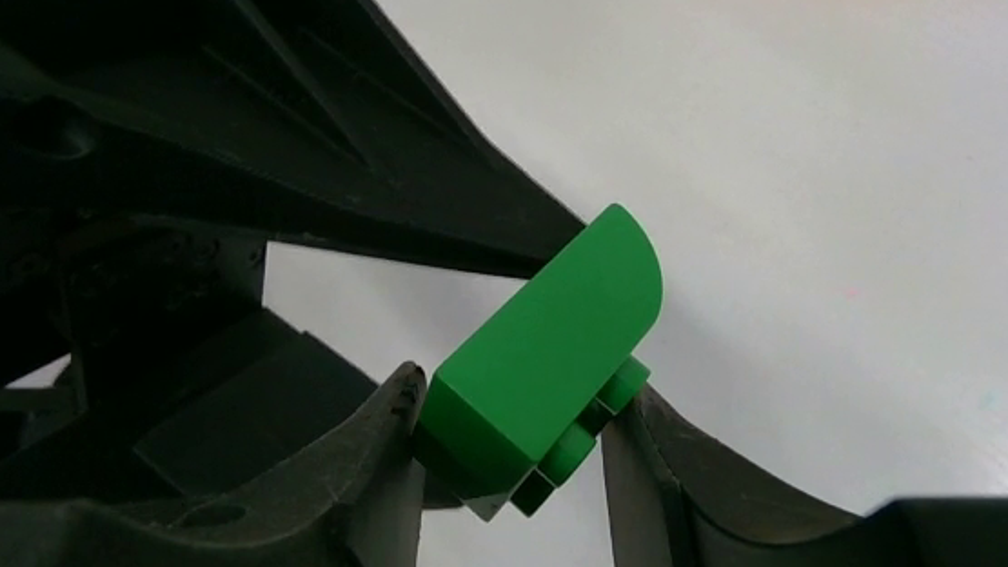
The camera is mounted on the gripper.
How far is the green lego seen at 543,357 from me, looking through this camera, in mm? Digits only.
105
How much length does the green lego seen at 543,357 have, in mm? Digits only.
49
